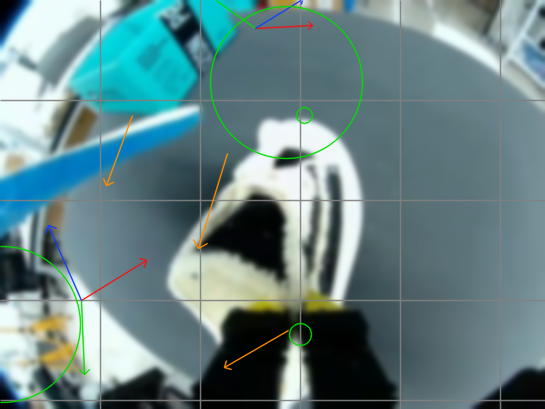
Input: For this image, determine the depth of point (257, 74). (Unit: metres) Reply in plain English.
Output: Roughly 0.286 m from the viewpoint.
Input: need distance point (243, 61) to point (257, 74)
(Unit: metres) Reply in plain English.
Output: My estimate is 0.053 m.
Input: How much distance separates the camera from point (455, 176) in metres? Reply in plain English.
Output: It's 0.189 m away.
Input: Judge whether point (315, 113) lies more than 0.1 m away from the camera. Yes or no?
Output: Yes.
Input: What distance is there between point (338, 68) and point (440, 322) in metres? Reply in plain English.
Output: It comes to 0.362 m.
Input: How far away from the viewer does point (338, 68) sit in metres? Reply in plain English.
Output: Somewhere near 0.258 m.
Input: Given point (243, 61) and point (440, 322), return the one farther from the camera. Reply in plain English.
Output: Looks like point (243, 61).
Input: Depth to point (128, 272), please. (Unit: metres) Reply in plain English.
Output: About 0.261 m from the camera.
